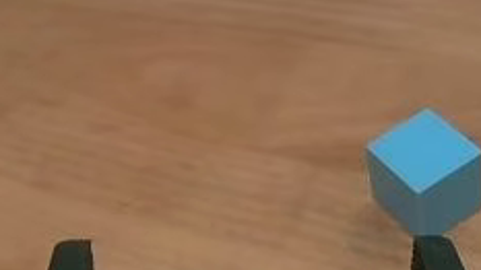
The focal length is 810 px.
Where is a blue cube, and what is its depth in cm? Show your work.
Pixel: (428, 172)
Opposite edges: (398, 127), (458, 221)
Size in the image = sqrt((458 - 398)^2 + (221 - 127)^2) = 112 px
Actual size: about 4.0 cm
Distance = focal length * actual size / size in the image = 810 * 4.0 / 112 = 28.9 cm
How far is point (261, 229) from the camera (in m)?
0.320
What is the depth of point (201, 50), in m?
0.415
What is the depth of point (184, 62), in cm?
41.1
